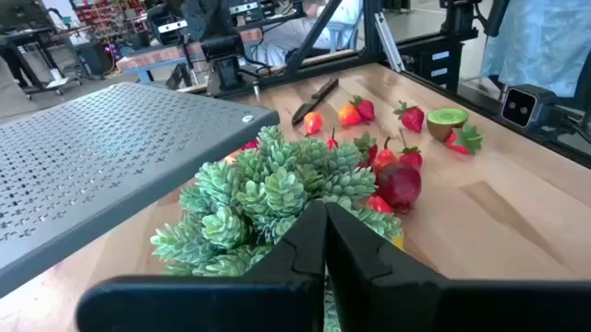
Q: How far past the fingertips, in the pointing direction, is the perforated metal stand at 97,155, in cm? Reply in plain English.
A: The approach-axis offset between the TCP and the perforated metal stand at 97,155 is 13 cm.
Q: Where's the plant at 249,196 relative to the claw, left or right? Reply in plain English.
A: Relative to the gripper, the plant at 249,196 is on the left.
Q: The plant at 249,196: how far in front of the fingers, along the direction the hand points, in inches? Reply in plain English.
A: The along-axis distance from the fingertips to the plant at 249,196 works out to 2 in.
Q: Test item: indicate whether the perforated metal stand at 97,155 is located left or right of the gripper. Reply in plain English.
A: Horizontally, the perforated metal stand at 97,155 is offset from the gripper to the left.
